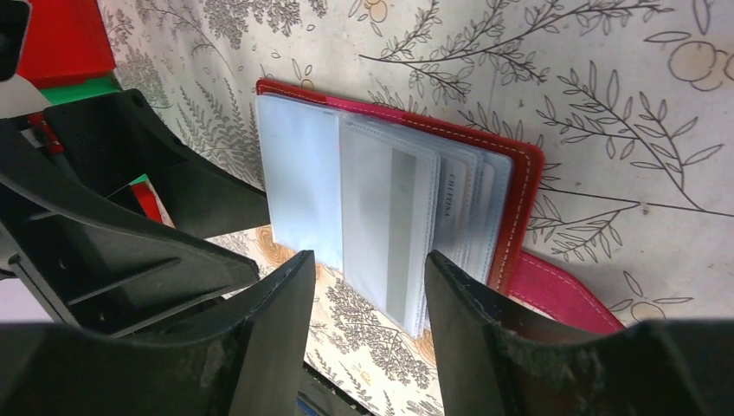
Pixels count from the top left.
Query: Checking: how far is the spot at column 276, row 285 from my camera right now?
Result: 10.4 cm
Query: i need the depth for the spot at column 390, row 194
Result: 15.9 cm
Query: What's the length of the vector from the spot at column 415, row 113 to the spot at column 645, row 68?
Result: 7.6 cm
